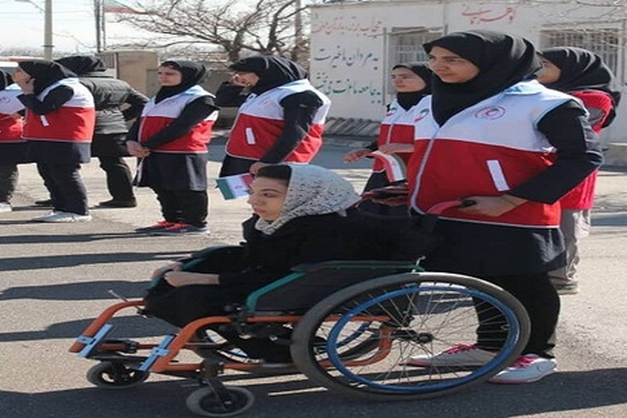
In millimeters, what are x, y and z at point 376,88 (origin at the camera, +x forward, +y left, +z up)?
(26506, -1451, 2749)

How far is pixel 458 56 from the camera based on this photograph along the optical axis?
4.98 metres

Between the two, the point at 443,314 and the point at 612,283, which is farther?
the point at 612,283

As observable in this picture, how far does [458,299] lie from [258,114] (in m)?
3.85

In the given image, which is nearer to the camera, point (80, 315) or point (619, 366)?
point (619, 366)

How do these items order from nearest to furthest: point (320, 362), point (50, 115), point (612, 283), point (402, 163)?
point (320, 362), point (402, 163), point (612, 283), point (50, 115)

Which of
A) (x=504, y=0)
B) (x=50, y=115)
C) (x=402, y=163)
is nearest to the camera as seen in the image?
(x=402, y=163)

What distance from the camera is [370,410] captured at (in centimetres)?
489

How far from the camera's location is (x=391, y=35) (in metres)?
26.1

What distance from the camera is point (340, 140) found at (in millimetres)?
24683

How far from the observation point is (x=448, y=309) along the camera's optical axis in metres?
5.28

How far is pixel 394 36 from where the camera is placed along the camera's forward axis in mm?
26175

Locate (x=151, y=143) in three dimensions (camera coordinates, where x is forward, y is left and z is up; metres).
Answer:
(9.97, 1.39, 0.56)

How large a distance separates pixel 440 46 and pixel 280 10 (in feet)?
86.5

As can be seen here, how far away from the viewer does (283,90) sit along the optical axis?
8.57 meters

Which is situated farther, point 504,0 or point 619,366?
point 504,0

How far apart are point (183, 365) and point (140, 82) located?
26.8 m

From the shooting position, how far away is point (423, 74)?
25.1 feet

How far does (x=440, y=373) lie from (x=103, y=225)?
6.25 m

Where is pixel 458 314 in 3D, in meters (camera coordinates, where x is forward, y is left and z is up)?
(5.44, -0.68, -0.49)

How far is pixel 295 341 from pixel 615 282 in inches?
154

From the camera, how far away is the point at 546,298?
5.23 metres

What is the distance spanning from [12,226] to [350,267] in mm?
6688
